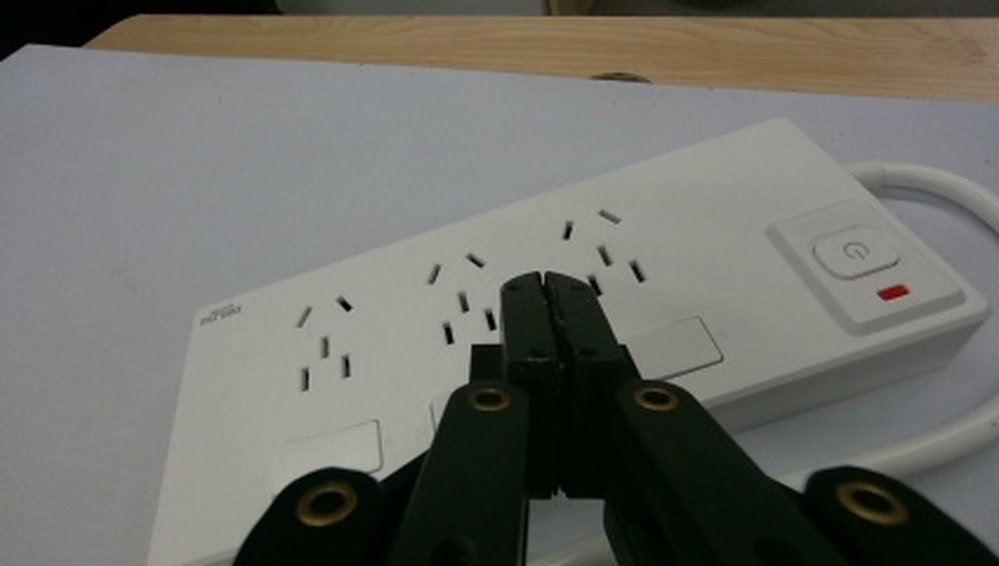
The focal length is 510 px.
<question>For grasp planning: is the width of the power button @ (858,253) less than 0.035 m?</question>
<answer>Yes</answer>
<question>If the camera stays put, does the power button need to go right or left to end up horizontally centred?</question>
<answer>Left</answer>
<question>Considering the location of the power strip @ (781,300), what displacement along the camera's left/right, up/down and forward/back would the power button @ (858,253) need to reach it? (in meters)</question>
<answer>Left: 0.02 m; down: 0.01 m; back: 0.00 m</answer>
